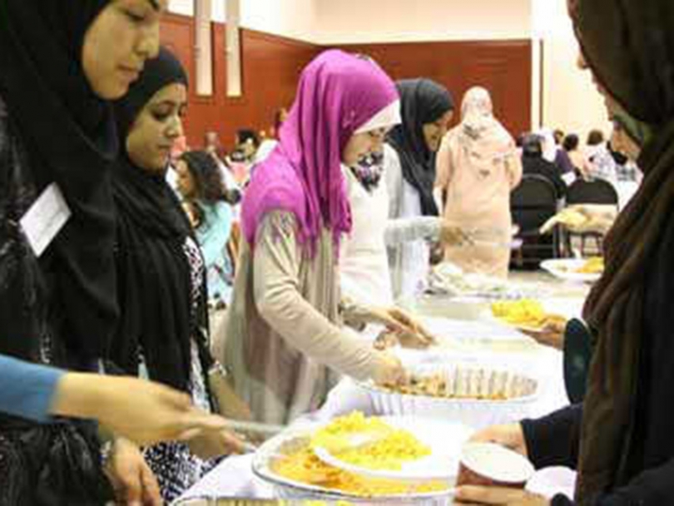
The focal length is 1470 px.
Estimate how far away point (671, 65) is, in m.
1.886
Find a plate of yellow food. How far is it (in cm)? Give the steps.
Location: (391, 447)
Endpoints: (311, 442), (459, 450)
Apparent span = √((459 - 311)² + (450 - 442)²) = 148 px
Physical span ≈ 24.9 cm
Depth = focal length × physical span / apparent span = 1470 × 24.9 / 148 = 247.3 cm
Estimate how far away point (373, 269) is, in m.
3.613
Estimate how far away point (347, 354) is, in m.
2.847
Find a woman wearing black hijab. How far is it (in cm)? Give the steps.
Location: (415, 172)
Endpoints: (403, 295), (423, 79)
Apparent span = √((423 - 403)² + (295 - 79)²) = 217 px
Physical span ≈ 73.0 cm
Depth = focal length × physical span / apparent span = 1470 × 73.0 / 217 = 494.5 cm
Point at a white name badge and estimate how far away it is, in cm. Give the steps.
Location: (45, 219)
Endpoints: (33, 252), (58, 187)
Apparent span = √((58 - 33)² + (252 - 187)²) = 70 px
Physical span ≈ 10.2 cm
Depth = focal length × physical span / apparent span = 1470 × 10.2 / 70 = 214.2 cm
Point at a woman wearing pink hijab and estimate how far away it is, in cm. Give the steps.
Location: (306, 245)
Endpoints: (276, 423), (339, 51)
Apparent span = √((339 - 276)² + (423 - 51)²) = 377 px
Physical span ≈ 78.7 cm
Depth = focal length × physical span / apparent span = 1470 × 78.7 / 377 = 306.9 cm
